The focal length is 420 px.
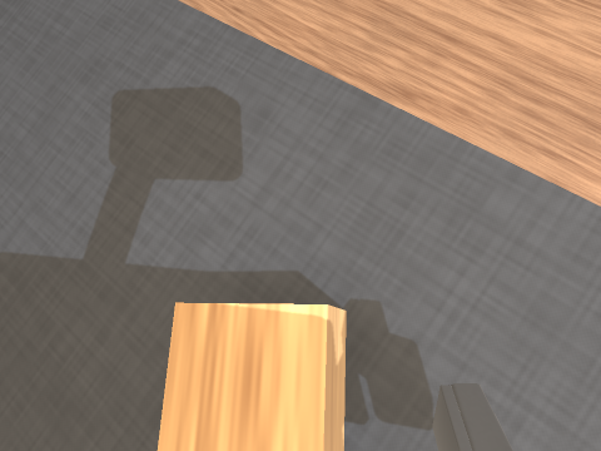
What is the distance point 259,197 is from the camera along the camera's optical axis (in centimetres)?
14.8

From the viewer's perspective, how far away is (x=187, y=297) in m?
0.15

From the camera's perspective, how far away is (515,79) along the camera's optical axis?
0.435ft

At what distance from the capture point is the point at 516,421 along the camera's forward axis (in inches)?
4.21

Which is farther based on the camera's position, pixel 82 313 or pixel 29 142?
pixel 29 142

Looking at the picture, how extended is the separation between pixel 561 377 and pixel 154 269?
13.3cm

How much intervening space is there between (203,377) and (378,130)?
0.09 meters

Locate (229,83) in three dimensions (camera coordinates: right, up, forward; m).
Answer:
(-0.028, 0.056, 0.166)

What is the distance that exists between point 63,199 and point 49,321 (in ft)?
0.16

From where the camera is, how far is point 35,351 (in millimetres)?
160

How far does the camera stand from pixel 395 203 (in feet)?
0.43

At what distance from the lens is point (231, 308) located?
4.50 inches

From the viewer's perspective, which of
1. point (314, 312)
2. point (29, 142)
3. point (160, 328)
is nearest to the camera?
point (314, 312)

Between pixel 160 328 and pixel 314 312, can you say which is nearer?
pixel 314 312

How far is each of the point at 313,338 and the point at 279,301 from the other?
1.28 inches

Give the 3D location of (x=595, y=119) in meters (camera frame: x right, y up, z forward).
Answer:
(0.089, 0.032, 0.122)

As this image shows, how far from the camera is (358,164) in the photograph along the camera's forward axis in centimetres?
14.0

